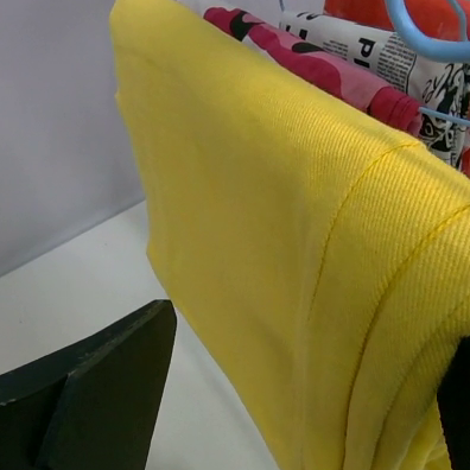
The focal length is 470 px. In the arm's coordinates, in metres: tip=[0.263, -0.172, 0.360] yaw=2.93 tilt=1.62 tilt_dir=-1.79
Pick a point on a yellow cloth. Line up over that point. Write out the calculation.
Yellow cloth: pixel (328, 256)
Going straight down, the gripper lands at: (294, 316)
Error right in the image ~ 0.012 m
Error up in the image ~ 0.003 m
Image right, in the arm's axes = (cos(yaw), sin(yaw)) = (cos(2.93), sin(2.93)) = (-0.978, 0.210)
Image up, in the arm's axes = (-sin(yaw), cos(yaw)) = (-0.210, -0.978)
Move = error right * image right + error up * image up = 0.012 * (-0.978, 0.210) + 0.003 * (-0.210, -0.978) = (-0.012, 0.000) m
New position = tip + move = (0.263, -0.172) + (-0.012, 0.000) = (0.251, -0.172) m
Distance to move = sqrt((-0.012)**2 + 0.000**2) = 0.012 m
Lined up before moving (within 0.02 m)? 0.012 < 0.02, so yes
